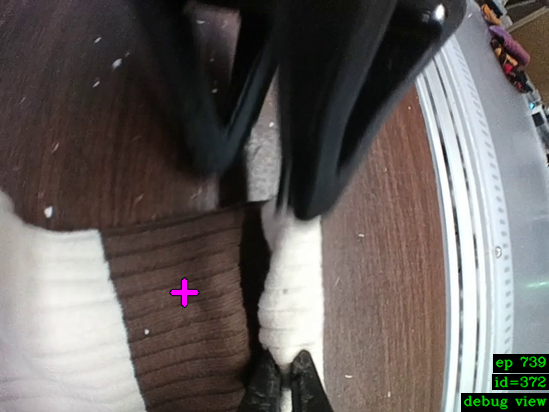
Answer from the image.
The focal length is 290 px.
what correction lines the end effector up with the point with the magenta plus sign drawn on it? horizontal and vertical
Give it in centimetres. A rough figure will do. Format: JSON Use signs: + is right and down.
{"right_cm": -3, "down_cm": -3}

